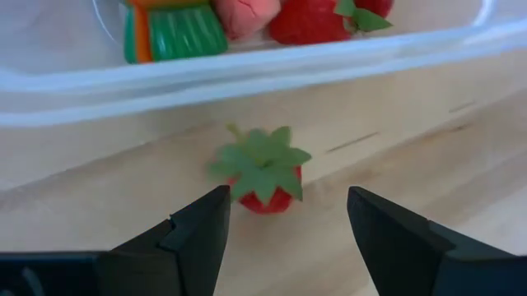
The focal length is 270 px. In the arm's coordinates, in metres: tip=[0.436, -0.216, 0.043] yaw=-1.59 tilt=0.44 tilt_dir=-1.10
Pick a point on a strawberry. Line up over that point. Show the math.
Strawberry: at (311, 21)
Going straight down, the gripper lands at: (263, 179)
Gap right in the image ≈ 0.011 m
Gap up in the image ≈ 0.070 m
Image right, in the arm's axes = (cos(yaw), sin(yaw)) = (cos(-1.59), sin(-1.59)) = (-0.019, -1.000)
Image up, in the arm's axes = (-sin(yaw), cos(yaw)) = (1.000, -0.019)
Move = gap right × image right + gap up × image up = 0.011 × (-0.019, -1.000) + 0.070 × (1.000, -0.019) = (0.070, -0.012) m
Goal = tip + move = (0.436, -0.216) + (0.070, -0.012) = (0.506, -0.228) m
Length of the move = √(0.070² + (-0.012)²) = 0.071 m
Lined up before the move (within 0.02 m)? 0.071 ≥ 0.02, so no
